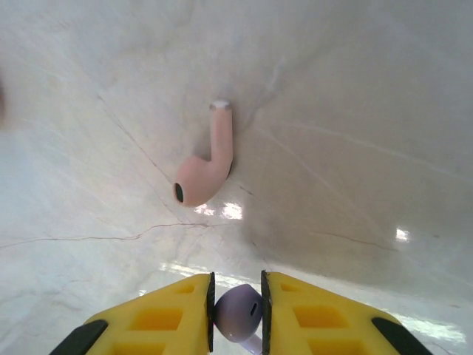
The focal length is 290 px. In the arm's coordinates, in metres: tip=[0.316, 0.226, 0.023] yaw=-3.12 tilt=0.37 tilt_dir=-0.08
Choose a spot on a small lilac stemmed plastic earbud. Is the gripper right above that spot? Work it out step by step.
Small lilac stemmed plastic earbud: at (238, 312)
Where the gripper would land: (237, 288)
Gap right in the image ~ 0.004 m
Gap up in the image ~ 0.001 m
Image right, in the arm's axes = (cos(yaw), sin(yaw)) = (cos(-3.12), sin(-3.12)) = (-1.000, -0.022)
Image up, in the arm's axes = (-sin(yaw), cos(yaw)) = (0.022, -1.000)
Move = gap right * image right + gap up * image up = 0.004 * (-1.000, -0.022) + 0.001 * (0.022, -1.000) = (-0.004, -0.001) m
Goal = tip + move = (0.316, 0.226) + (-0.004, -0.001) = (0.312, 0.225) m
Distance to move = sqrt((-0.004)**2 + (-0.001)**2) = 0.004 m
Lined up (within 0.02 m)? 0.004 < 0.02, so yes
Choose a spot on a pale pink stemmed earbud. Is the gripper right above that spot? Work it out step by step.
Pale pink stemmed earbud: at (204, 171)
Where the gripper would land: (237, 288)
Gap right in the image ~ -0.011 m
Gap up in the image ~ 0.037 m
Image right, in the arm's axes = (cos(yaw), sin(yaw)) = (cos(-3.12), sin(-3.12)) = (-1.000, -0.022)
Image up, in the arm's axes = (-sin(yaw), cos(yaw)) = (0.022, -1.000)
Move = gap right * image right + gap up * image up = -0.011 * (-1.000, -0.022) + 0.037 * (0.022, -1.000) = (0.012, -0.037) m
Goal = tip + move = (0.316, 0.226) + (0.012, -0.037) = (0.328, 0.189) m
Distance to move = sqrt(0.012**2 + (-0.037)**2) = 0.039 m
Lined up (within 0.02 m)? 0.039 >= 0.02, so no
